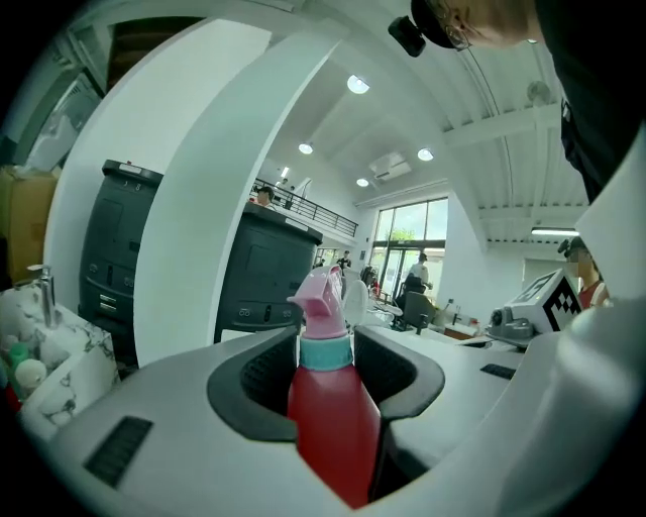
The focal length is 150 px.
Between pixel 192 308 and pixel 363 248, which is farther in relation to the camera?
pixel 363 248

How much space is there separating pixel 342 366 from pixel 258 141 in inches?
19.54

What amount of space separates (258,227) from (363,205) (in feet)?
22.704

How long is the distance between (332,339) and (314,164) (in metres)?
6.658

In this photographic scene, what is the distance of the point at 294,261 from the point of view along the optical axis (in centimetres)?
79.2

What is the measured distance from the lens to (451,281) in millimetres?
3494

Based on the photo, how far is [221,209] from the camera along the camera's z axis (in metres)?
0.315

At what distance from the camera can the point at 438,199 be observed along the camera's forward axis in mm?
4350

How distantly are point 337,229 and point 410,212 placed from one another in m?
3.080

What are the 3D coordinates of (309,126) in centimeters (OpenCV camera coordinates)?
(-45.4, -436.7, 419.2)

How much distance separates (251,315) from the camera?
656 mm

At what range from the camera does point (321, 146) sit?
4.932 metres

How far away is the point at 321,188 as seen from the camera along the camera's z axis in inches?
235.35

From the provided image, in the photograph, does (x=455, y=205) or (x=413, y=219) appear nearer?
(x=455, y=205)

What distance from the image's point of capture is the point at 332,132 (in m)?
4.242

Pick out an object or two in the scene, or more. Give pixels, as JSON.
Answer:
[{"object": "spray bottle", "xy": [329, 409]}]

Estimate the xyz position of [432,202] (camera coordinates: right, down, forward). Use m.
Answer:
(3.879, -1.930, 4.564)

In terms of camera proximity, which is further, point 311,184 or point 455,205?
point 311,184
